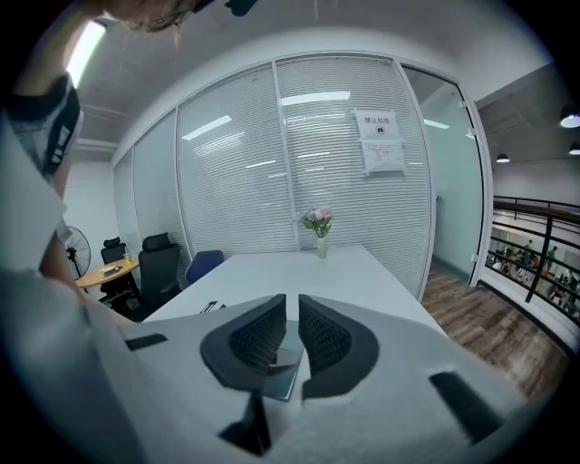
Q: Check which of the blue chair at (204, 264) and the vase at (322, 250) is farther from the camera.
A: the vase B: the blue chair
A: B
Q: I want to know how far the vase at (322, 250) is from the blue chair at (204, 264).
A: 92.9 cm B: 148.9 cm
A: A
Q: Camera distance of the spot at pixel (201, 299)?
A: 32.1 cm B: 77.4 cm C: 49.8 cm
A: C
